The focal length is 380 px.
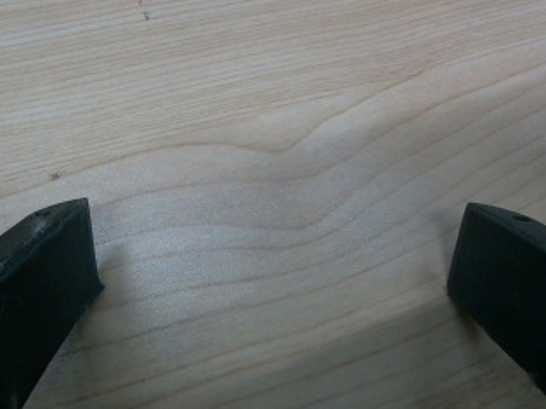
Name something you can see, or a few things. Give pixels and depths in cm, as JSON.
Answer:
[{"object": "wooden table", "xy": [259, 125], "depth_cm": 12.1}]

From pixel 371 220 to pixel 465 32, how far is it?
87 mm

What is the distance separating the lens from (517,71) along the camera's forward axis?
5.41 inches

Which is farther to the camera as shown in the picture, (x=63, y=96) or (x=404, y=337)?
(x=63, y=96)

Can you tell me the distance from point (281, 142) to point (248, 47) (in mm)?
42

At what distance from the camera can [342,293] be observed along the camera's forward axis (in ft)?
0.333

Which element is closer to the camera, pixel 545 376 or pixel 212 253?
pixel 545 376

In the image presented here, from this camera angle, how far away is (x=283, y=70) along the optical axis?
13.2cm

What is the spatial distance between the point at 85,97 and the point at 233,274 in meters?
0.078

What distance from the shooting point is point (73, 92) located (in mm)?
122

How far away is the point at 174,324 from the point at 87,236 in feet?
0.107

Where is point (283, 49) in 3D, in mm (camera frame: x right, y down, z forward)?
(3, -56, 136)

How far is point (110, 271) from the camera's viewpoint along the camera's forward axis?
99 mm

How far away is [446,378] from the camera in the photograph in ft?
0.312

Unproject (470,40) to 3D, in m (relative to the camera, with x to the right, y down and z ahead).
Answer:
(0.071, -0.059, 0.143)

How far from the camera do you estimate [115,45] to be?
13.2 cm

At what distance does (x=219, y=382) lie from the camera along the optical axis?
9.0 cm

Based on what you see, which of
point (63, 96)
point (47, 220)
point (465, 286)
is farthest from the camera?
point (63, 96)
